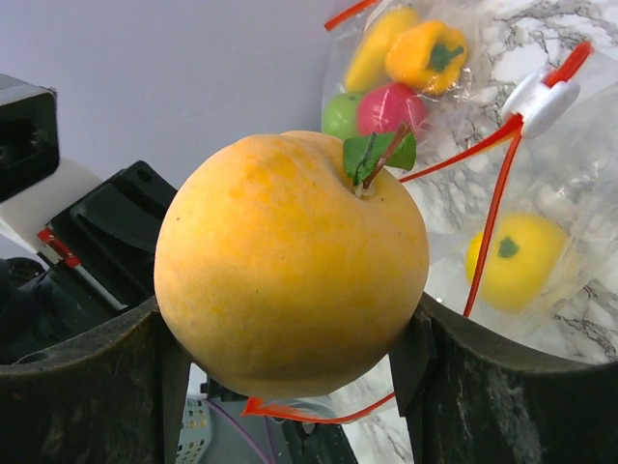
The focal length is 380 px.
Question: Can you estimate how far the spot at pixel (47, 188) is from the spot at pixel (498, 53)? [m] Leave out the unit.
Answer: 0.416

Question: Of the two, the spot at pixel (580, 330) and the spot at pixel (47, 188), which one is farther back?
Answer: spot at pixel (580, 330)

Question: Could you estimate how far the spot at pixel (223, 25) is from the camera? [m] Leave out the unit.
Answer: 0.525

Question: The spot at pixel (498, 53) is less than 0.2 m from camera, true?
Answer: No

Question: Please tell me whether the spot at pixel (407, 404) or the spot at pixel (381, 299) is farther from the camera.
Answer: spot at pixel (407, 404)

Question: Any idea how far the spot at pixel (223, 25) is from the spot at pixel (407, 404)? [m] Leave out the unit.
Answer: 0.554

